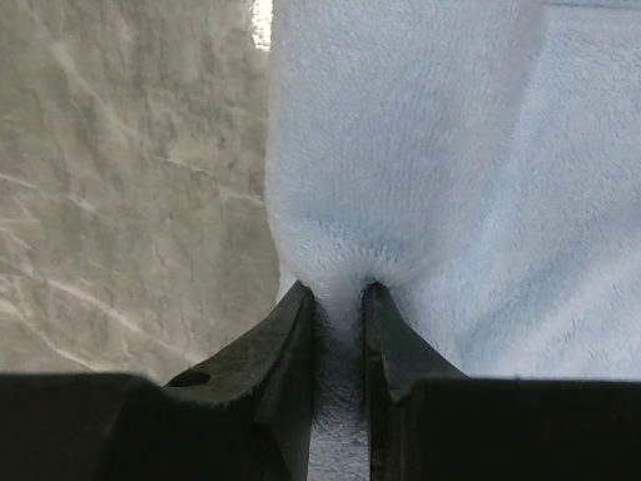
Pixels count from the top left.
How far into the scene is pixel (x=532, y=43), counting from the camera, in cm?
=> 13.8 cm.
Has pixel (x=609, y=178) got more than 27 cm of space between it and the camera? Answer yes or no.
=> No.
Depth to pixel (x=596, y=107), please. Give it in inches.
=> 5.6 in.
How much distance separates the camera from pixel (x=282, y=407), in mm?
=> 76 mm.
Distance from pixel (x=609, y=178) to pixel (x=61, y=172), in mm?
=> 190 mm.
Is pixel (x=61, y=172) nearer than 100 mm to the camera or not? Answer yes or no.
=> No.
